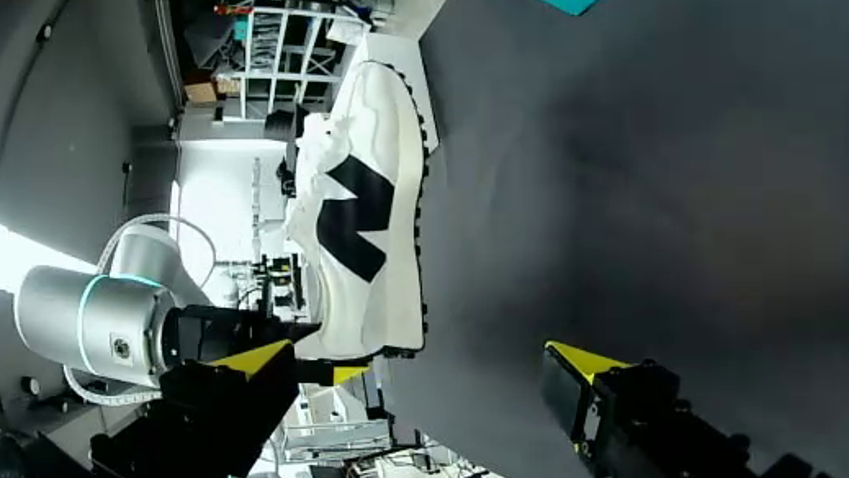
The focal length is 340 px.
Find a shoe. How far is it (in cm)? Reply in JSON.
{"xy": [360, 156], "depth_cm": 29.1}
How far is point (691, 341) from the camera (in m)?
0.252
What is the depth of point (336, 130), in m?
0.302
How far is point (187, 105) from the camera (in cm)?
436.8
